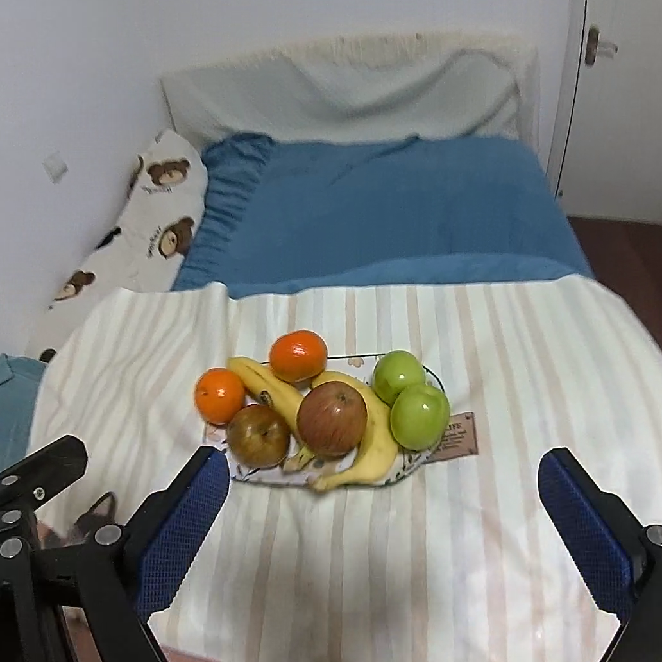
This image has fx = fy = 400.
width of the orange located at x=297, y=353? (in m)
about 0.066 m
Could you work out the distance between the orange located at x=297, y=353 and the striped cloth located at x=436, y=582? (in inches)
about 10.7 in
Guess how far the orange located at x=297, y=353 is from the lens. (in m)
about 0.418 m
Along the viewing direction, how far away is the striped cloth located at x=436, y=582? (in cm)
about 31.0 cm
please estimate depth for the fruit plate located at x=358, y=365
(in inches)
about 18.0 in
